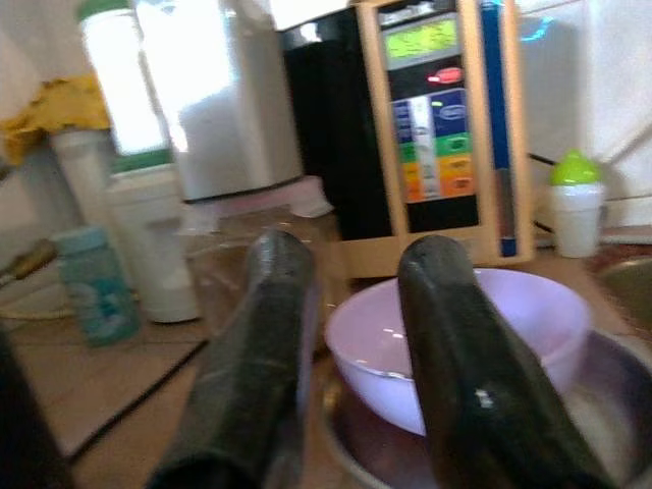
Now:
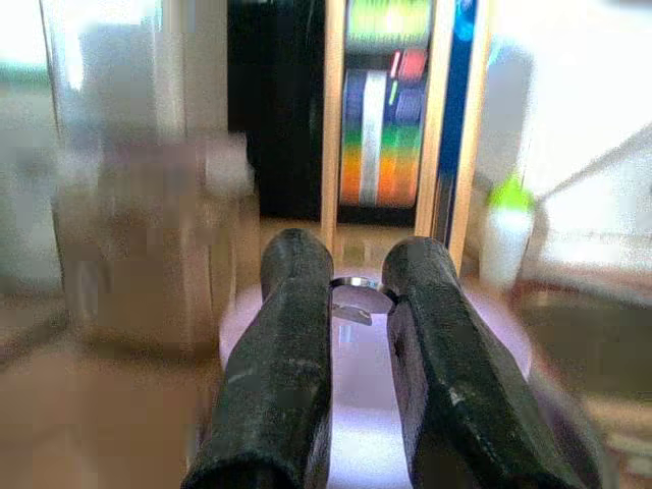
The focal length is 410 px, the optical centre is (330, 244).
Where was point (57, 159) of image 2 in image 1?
[182, 218]
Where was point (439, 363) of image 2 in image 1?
on the gripper
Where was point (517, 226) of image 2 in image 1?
[586, 199]
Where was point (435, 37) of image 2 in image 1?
[466, 46]
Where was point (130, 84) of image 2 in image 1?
[226, 151]
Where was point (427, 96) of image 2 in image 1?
[469, 99]
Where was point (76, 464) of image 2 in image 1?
hidden
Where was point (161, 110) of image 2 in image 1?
[251, 166]
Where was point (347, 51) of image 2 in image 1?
[390, 77]
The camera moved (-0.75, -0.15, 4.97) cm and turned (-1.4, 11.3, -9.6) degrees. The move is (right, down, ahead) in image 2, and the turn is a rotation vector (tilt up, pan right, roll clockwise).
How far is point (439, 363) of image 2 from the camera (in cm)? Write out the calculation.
Same point in image 1: it moves with the camera, so can't triangulate
Depth by eye ≈ 6.1 cm
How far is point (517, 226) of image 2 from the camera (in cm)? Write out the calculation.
Same point in image 1: (586, 199)
Lens distortion: small
Corrected for the turn = (586, 199) rotated by (1.4, -11.3, 9.6) degrees = (490, 227)
Disparity in x = 490 − 517 = -27 px
Pixels from centre = 490 − 330 = 160 px
Depth = (focal length × move right − pixels from centre × move ahead) / disparity = (410 × (-0.75) − 160 × 4.97) / (-27) = (-307.5 − 795.2) / (-27) = -1102.7 / (-27) = 40.8 cm
